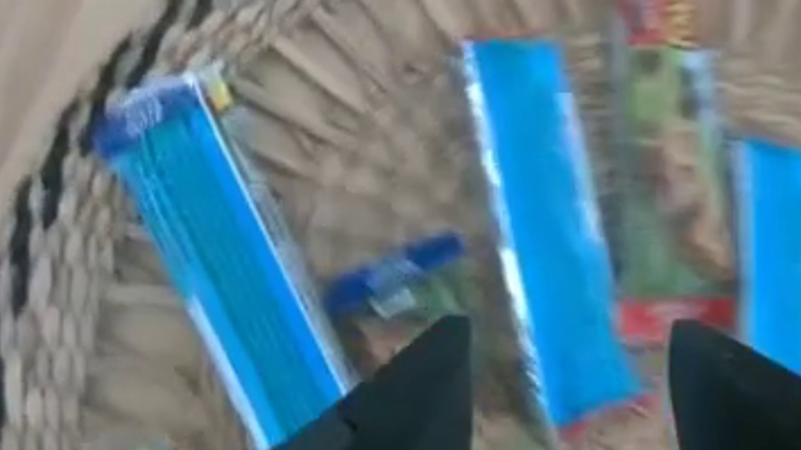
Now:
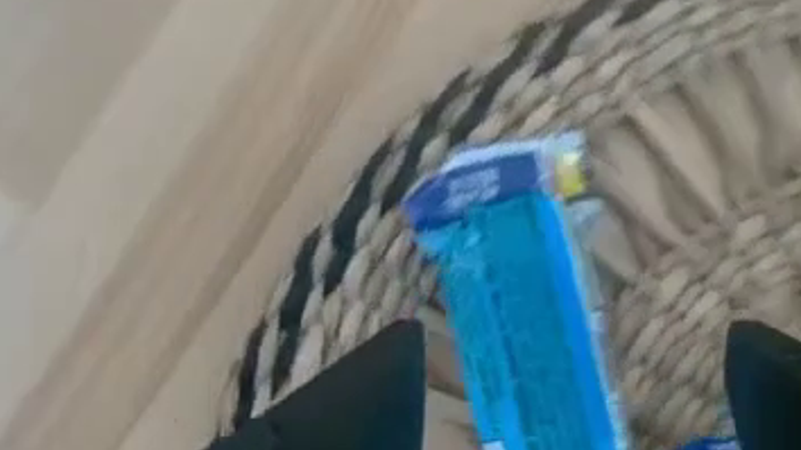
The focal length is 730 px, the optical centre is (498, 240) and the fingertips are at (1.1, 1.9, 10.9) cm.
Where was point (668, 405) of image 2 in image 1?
[344, 260]
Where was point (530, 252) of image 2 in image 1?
[191, 151]
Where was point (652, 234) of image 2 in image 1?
[310, 133]
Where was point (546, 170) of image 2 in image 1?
[198, 92]
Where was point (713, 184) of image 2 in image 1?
[352, 88]
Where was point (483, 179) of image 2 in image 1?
[149, 108]
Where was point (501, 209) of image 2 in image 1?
[165, 126]
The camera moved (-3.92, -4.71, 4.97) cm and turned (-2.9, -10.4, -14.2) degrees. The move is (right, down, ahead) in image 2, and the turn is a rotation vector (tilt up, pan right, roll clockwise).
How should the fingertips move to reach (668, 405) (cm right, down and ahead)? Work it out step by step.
Match in image 1: (344, 260)
Lens distortion: small
Without the rotation = (344, 260) rotated by (2.9, 10.4, 14.2) degrees = (482, 202)
Disparity in y = 202 - 405 = -203 px
Pixels from centre = 202 - 240 = -38 px
Depth = (focal length · move down - pixels from centre · move ahead) / disparity = (730 · (-4.71) - (-38) · 4.97) / (-203) = (-3438.3 - (-188.86)) / (-203) = -3249.44 / (-203) = 16.0 cm
Right of the camera = (x - centre x) · depth / focal length = (668 - 498) · 16.0 / 730 = 3.7 cm
Down from the camera = (y - centre y) · depth / focal length = (405 - 240) · 16.0 / 730 = 3.6 cm
Offset = (right, down, depth) - fingertips = (3.7, 3.6, 16.0) - (1.1, 1.9, 10.9) = (2.6, 1.7, 5.1) cm
Would the fingertips close on that exact spot? no
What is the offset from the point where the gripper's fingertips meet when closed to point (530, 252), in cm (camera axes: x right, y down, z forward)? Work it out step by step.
Match in image 1: (191, 151)
Lens distortion: small
Without the rotation = (191, 151) rotated by (2.9, 10.4, 14.2) degrees = (368, 66)
Disparity in y = 66 - 252 = -186 px
Pixels from centre = 66 - 240 = -174 px
Depth = (focal length · move down - pixels from centre · move ahead) / disparity = (730 · (-4.71) - (-174) · 4.97) / (-186) = (-3438.3 - (-864.78)) / (-186) = -2573.52 / (-186) = 13.8 cm
Right of the camera = (x - centre x) · depth / focal length = (530 - 498) · 13.8 / 730 = 0.6 cm
Down from the camera = (y - centre y) · depth / focal length = (252 - 240) · 13.8 / 730 = 0.2 cm
Offset = (right, down, depth) - fingertips = (0.6, 0.2, 13.8) - (1.1, 1.9, 10.9) = (-0.5, -1.7, 2.9) cm
Would the fingertips close on that exact spot? no
